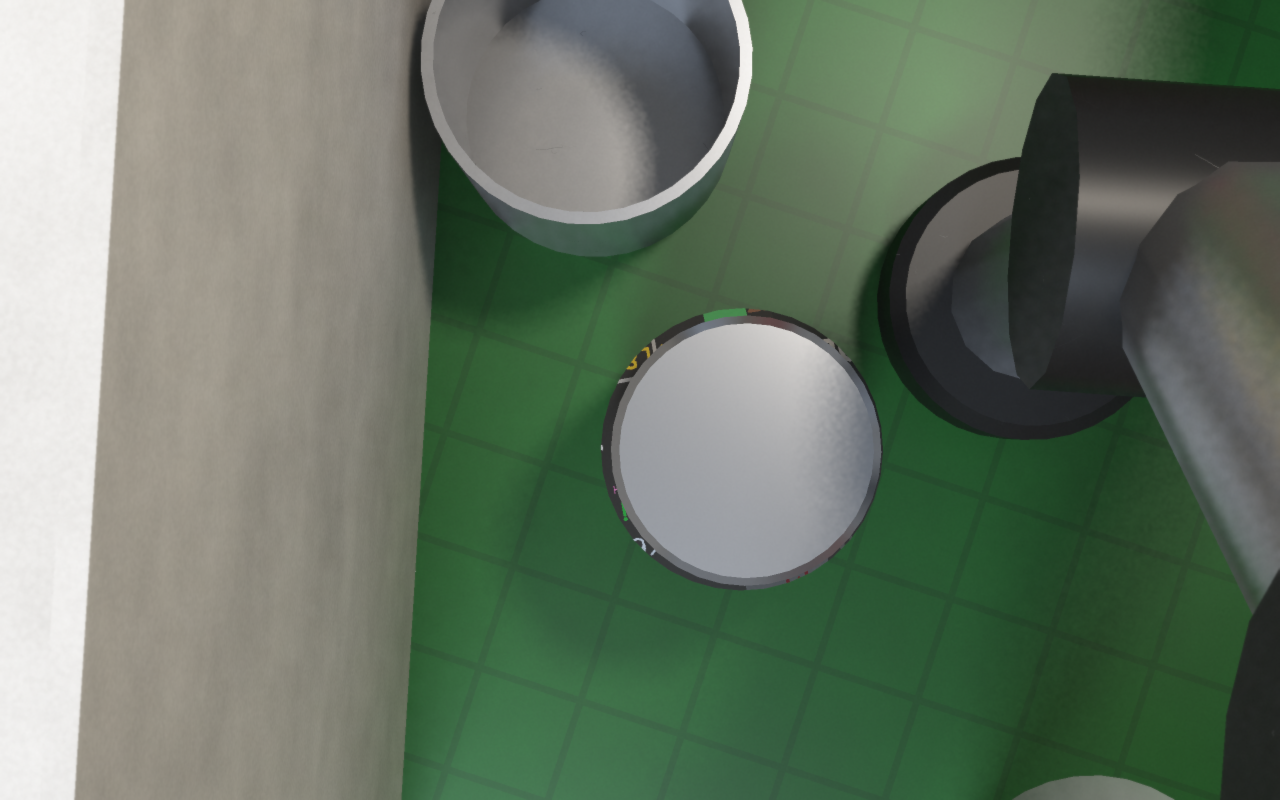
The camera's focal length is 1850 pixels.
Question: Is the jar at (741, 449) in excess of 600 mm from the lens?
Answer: No.

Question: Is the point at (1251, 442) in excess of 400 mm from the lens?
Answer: No.

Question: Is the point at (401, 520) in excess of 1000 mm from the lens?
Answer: No.

